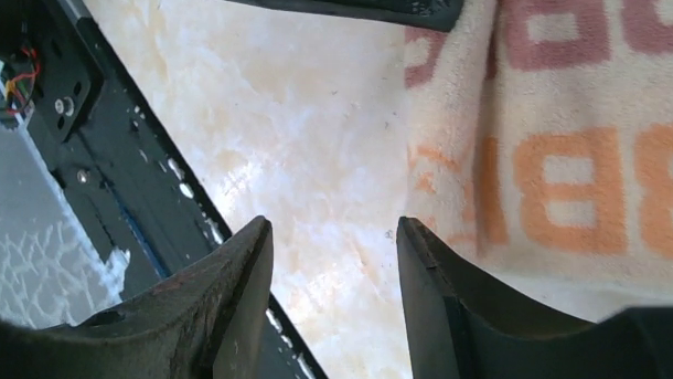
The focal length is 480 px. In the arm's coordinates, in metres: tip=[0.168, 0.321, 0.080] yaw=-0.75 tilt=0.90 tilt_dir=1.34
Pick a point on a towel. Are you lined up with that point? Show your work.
Towel: pixel (611, 93)
Spot straight below the gripper: (402, 199)
Gap right in the picture ≈ 0.071 m
Gap up in the picture ≈ 0.043 m
Picture right, in the arm's axes = (cos(yaw), sin(yaw)) = (cos(-0.75), sin(-0.75)) = (0.732, -0.682)
Picture up, in the arm's axes = (-sin(yaw), cos(yaw)) = (0.682, 0.732)
Move = gap right × picture right + gap up × picture up = 0.071 × (0.732, -0.682) + 0.043 × (0.682, 0.732) = (0.081, -0.017) m
Target = tip + move = (0.168, 0.321) + (0.081, -0.017) = (0.249, 0.304) m
Distance to move = √(0.081² + (-0.017)²) = 0.083 m
Lined up (within 0.02 m)? 0.083 ≥ 0.02, so no
